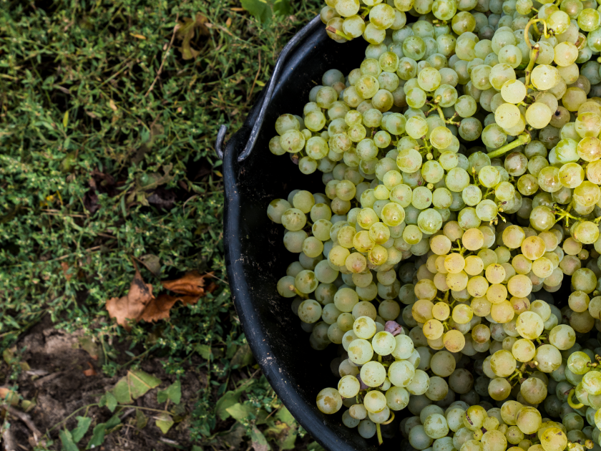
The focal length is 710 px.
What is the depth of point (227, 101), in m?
0.59
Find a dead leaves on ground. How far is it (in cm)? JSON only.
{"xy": [152, 304], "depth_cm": 56.4}
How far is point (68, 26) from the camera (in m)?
0.60
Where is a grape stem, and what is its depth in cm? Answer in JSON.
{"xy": [511, 145], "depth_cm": 39.2}
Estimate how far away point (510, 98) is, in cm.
38.5
